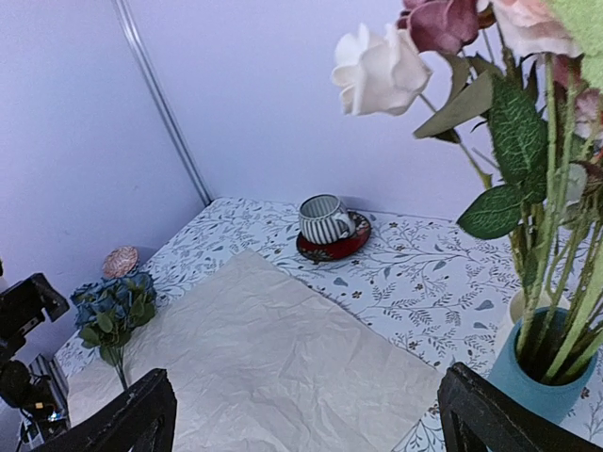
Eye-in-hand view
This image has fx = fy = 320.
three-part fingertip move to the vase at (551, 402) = 6 in right, 3 in down, 1 in forward
